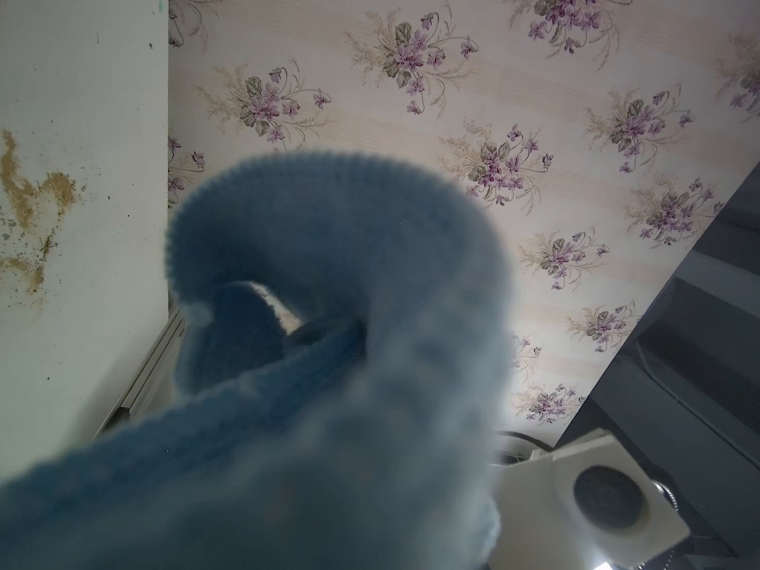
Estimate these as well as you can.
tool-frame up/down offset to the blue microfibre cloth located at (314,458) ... up by 1.8 cm
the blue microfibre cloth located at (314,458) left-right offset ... left by 0.5 cm
